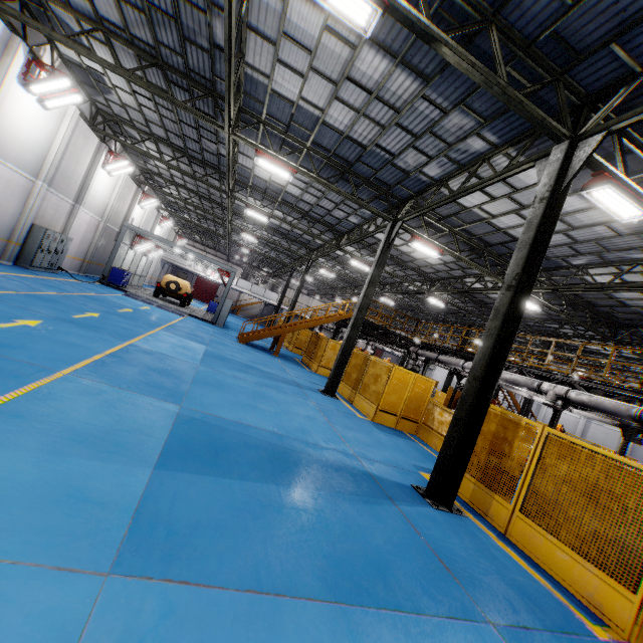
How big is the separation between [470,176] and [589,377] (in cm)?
1131

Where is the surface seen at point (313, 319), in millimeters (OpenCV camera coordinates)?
(-538, -108, 22969)

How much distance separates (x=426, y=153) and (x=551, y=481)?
981cm

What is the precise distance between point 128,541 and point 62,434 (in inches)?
76.5

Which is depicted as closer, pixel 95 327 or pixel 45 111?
pixel 95 327

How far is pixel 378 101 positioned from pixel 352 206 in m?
7.66

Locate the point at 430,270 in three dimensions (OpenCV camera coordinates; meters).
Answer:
(7.56, -3.52, 22.30)

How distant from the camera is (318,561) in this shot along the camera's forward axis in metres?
3.52

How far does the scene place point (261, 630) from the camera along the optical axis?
8.22ft

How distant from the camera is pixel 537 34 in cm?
618

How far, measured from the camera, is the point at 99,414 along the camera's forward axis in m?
4.78

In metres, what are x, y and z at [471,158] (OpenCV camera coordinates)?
(4.72, -5.13, 10.09)

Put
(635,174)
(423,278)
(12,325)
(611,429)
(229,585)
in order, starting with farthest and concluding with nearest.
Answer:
(611,429)
(423,278)
(635,174)
(12,325)
(229,585)

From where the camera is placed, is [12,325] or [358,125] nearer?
[12,325]

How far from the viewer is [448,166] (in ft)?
35.7

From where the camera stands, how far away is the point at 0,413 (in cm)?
389

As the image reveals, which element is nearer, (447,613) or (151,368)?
(447,613)

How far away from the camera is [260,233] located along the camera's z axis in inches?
1219

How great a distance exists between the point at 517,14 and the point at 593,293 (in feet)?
48.7

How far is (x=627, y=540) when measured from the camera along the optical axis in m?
4.80

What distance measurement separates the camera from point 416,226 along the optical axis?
53.7 ft

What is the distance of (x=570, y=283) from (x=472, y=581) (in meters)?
16.5

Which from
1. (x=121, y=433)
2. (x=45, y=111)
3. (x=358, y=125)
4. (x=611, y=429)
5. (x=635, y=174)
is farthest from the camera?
(x=611, y=429)
